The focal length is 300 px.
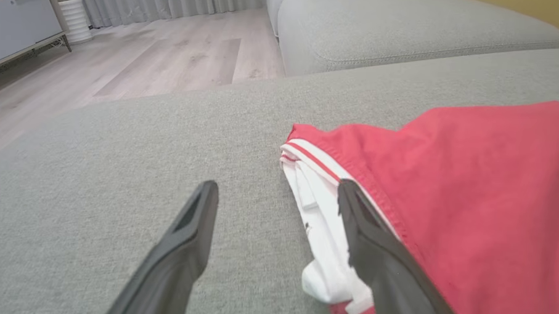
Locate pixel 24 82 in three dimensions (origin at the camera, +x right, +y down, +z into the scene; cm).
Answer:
(-160.6, -47.3, 184.3)

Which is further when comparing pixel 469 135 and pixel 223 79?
pixel 223 79

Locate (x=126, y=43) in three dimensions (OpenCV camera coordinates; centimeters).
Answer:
(-127.1, -94.3, 248.6)

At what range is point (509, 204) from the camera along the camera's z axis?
5.68 inches

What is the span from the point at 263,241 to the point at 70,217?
0.145 m

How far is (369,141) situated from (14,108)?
75.26 inches

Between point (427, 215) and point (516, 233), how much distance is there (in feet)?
0.123

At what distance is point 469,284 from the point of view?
12.3cm

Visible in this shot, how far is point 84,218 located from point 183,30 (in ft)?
9.168

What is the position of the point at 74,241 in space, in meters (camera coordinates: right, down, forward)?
(-0.134, 0.055, 0.192)

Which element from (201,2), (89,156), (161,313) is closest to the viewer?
(161,313)

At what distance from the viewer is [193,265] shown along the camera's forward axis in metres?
0.077

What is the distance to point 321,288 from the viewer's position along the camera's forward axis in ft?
0.448

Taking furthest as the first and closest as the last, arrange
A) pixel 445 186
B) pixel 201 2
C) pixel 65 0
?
1. pixel 201 2
2. pixel 65 0
3. pixel 445 186

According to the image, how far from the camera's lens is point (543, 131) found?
173 millimetres

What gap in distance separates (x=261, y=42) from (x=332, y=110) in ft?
6.216

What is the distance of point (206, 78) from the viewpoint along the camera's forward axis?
1541 mm

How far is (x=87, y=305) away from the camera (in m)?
0.156

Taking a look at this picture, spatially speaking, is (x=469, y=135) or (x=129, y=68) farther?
(x=129, y=68)

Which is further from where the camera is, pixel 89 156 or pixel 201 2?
pixel 201 2

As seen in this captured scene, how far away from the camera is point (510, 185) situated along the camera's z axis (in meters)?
0.150

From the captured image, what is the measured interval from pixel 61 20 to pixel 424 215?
3064 mm

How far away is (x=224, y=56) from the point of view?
186.7cm
